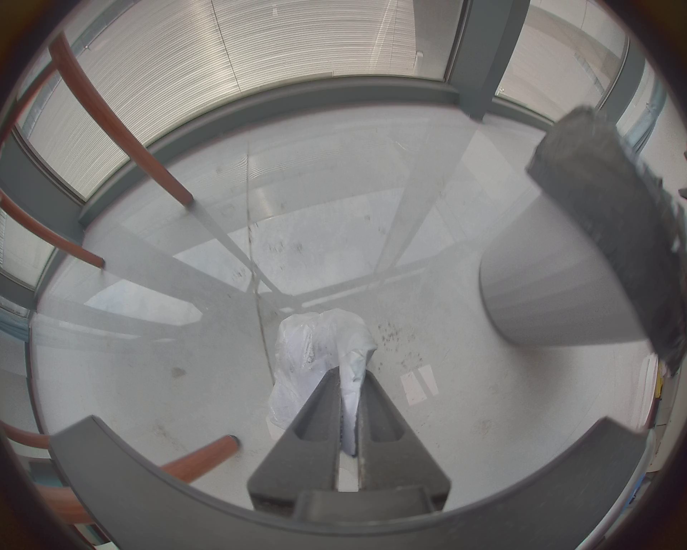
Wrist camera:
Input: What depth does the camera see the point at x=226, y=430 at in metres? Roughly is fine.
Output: 0.18
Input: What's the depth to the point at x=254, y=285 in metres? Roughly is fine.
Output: 0.24
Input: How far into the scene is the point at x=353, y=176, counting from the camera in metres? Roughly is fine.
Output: 0.30
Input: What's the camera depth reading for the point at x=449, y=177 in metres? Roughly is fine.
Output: 0.29
